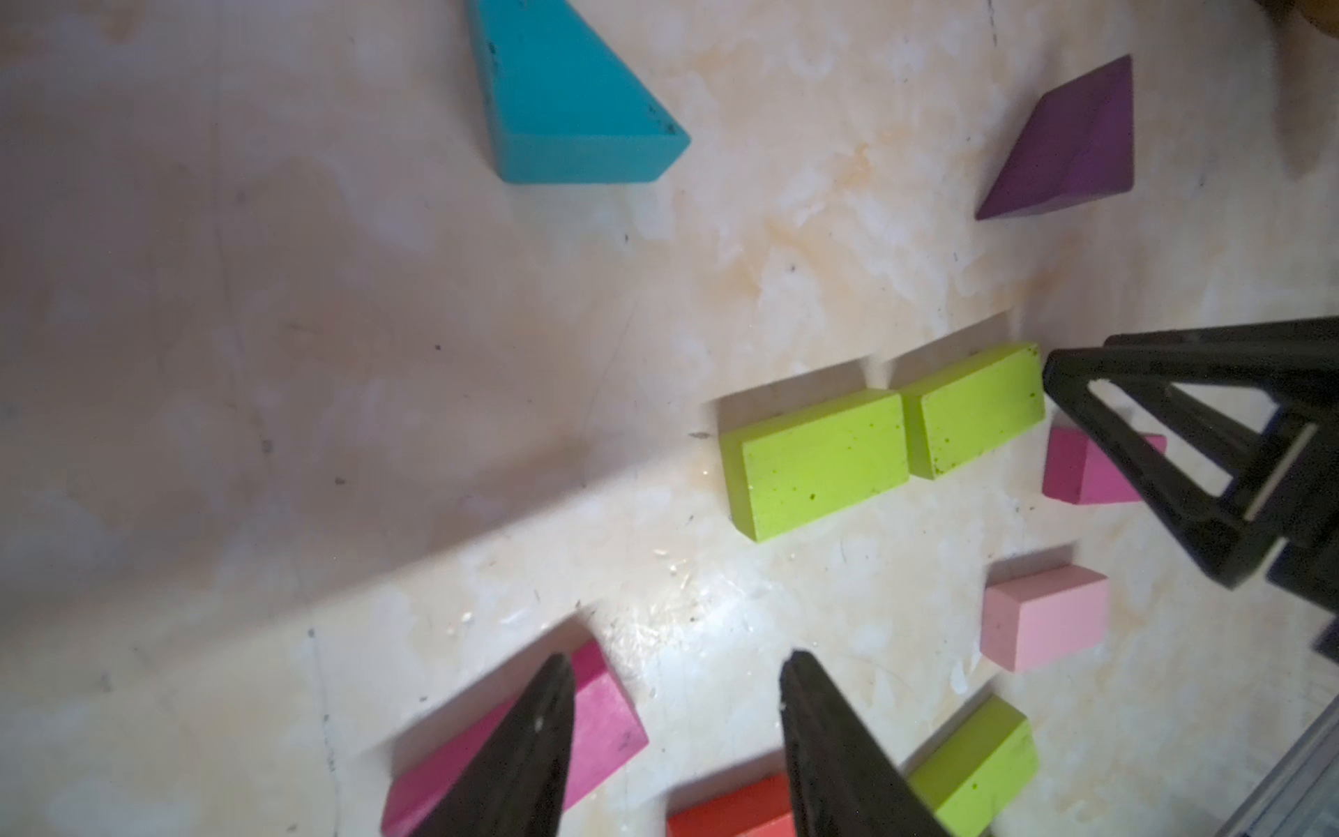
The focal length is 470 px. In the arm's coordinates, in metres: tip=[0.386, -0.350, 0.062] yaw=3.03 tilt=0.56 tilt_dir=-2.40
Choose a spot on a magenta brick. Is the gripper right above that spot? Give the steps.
Magenta brick: pixel (600, 718)
Going straight down, the gripper lands at: (615, 587)
Error right in the picture ~ -0.008 m
Error up in the picture ~ -0.027 m
Picture right, in the arm's axes = (cos(yaw), sin(yaw)) = (cos(3.03), sin(3.03)) = (-0.994, 0.111)
Picture up, in the arm's axes = (-sin(yaw), cos(yaw)) = (-0.111, -0.994)
Move = error right * picture right + error up * picture up = -0.008 * (-0.994, 0.111) + (-0.027) * (-0.111, -0.994) = (0.011, 0.026) m
Target = tip + move = (0.386, -0.350) + (0.011, 0.026) = (0.397, -0.324) m
Length of the move = sqrt(0.011**2 + 0.026**2) = 0.028 m
Lined up (within 0.02 m)? 0.028 >= 0.02, so no
